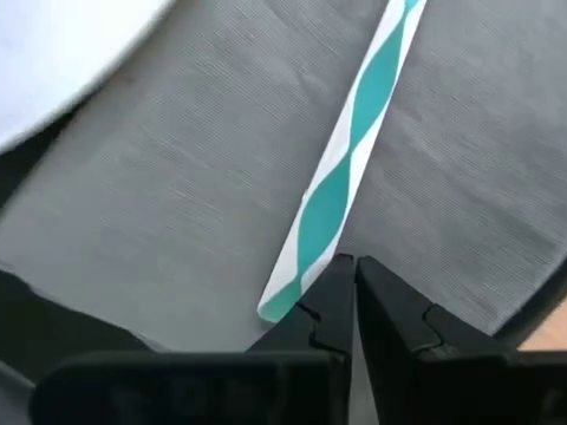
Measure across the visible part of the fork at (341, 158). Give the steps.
Actual size: about 1.2 cm
Opposite edges: (324, 151), (364, 168)
Apparent size = sqrt((364 - 324)^2 + (168 - 151)^2) = 43 px
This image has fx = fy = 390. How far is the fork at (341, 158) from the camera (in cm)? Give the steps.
Depth = focal length * actual size / apparent size = 390 * 1.2 / 43 = 10.9 cm
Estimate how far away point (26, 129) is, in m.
0.098
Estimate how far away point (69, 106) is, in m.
0.106
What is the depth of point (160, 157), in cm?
10.4
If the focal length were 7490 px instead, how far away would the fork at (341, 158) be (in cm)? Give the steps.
Depth = focal length * actual size / apparent size = 7490 * 1.2 / 43 = 209.0 cm
